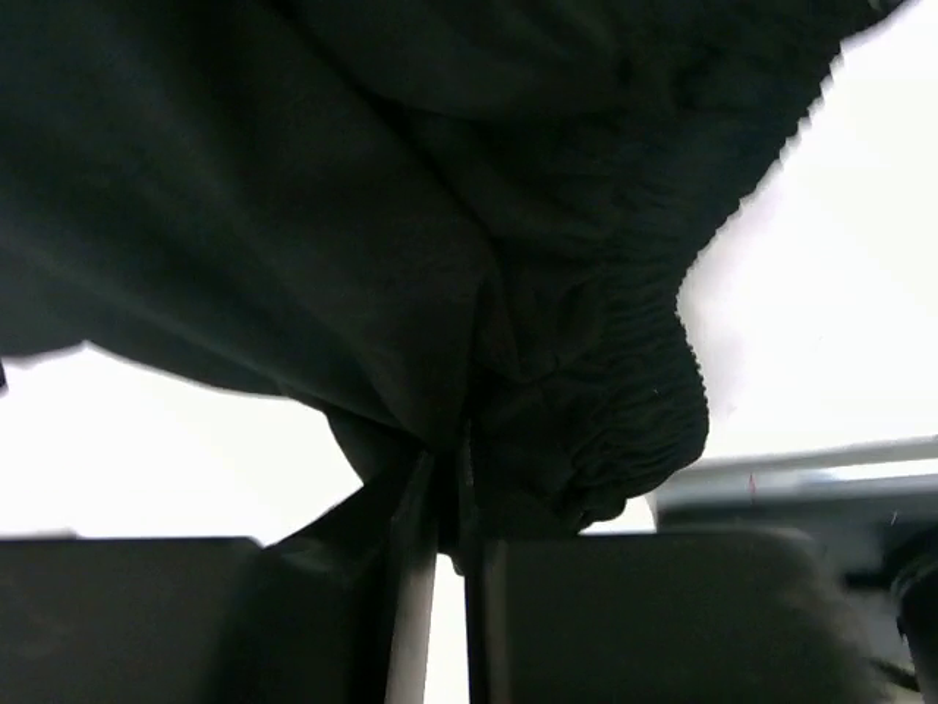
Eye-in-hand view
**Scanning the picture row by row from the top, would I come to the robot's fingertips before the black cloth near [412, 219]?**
no

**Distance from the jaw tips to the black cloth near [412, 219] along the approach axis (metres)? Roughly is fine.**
0.03 m

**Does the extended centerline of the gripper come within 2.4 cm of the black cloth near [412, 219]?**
no

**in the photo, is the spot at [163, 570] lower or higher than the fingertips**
lower

